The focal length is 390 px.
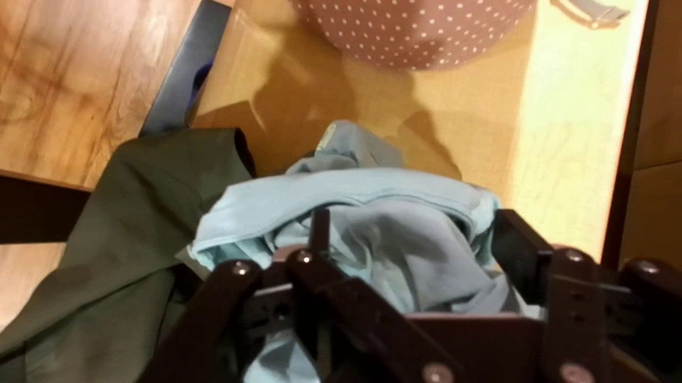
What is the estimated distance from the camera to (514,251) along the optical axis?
14.5 centimetres

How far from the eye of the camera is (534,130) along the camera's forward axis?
0.459 m

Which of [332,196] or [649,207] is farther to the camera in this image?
[649,207]

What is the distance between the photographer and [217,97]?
43.7cm

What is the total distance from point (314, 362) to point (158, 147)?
34.1 centimetres

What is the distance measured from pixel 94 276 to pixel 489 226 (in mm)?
345

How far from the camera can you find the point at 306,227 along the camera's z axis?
6.75 inches

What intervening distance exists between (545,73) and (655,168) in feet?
1.626

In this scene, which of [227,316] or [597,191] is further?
[597,191]

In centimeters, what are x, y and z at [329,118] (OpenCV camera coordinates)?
(-1.7, -8.4, 44.3)

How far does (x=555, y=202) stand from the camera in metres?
0.450

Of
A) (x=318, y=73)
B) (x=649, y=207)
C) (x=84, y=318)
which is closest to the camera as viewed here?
(x=84, y=318)

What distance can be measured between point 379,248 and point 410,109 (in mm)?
312

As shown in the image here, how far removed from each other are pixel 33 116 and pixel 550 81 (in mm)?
986

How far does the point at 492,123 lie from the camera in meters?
0.456

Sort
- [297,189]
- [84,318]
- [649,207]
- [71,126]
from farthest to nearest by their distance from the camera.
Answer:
[71,126]
[649,207]
[84,318]
[297,189]

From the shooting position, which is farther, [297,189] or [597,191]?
[597,191]

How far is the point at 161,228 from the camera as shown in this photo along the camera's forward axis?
1.208 feet

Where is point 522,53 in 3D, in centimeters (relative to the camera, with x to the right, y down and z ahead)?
(21.5, -16.7, 47.1)

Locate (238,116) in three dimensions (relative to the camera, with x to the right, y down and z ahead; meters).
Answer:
(-0.117, -0.085, 0.436)

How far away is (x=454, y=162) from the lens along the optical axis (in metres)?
0.447

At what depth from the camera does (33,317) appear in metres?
0.342

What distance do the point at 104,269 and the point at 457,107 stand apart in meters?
0.401
